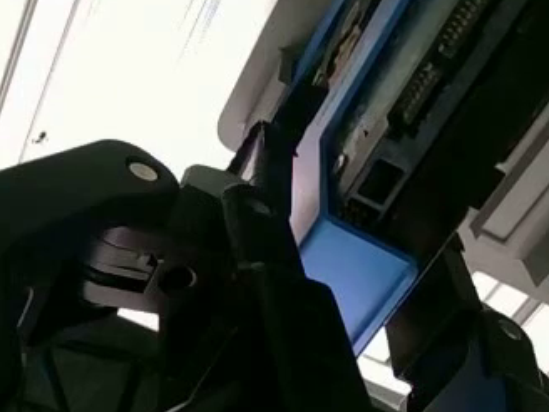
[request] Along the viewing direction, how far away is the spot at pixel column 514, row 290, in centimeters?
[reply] 31.4
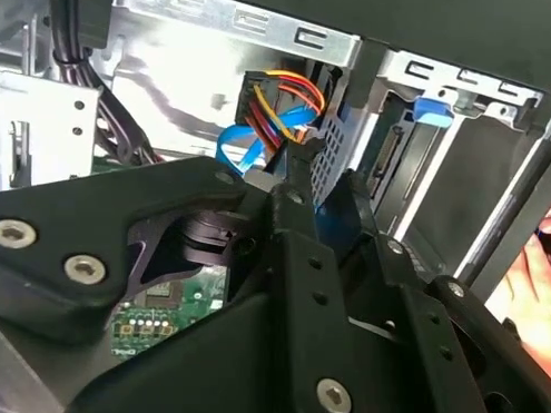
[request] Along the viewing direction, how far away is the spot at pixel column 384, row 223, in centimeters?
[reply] 23.2
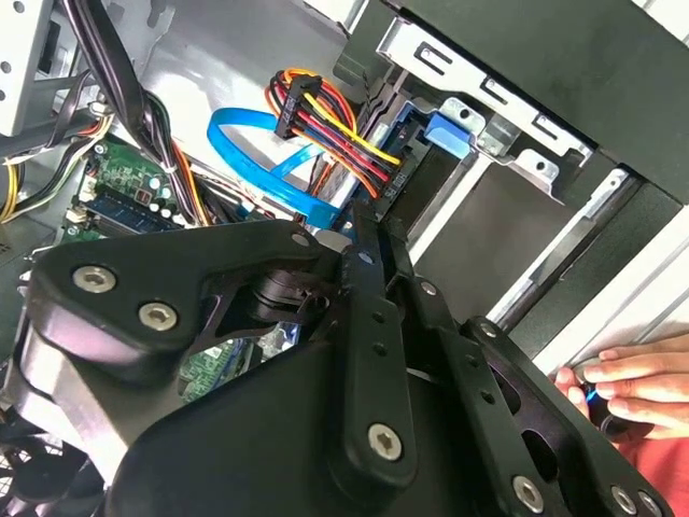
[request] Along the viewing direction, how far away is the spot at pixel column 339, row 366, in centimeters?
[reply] 7.8
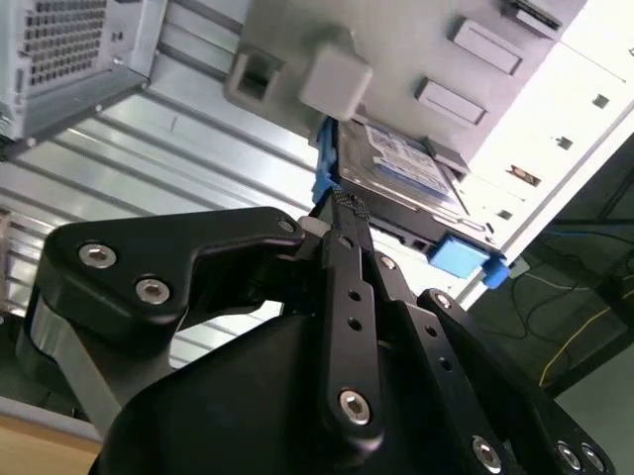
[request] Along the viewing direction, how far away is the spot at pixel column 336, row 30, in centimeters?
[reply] 29.4
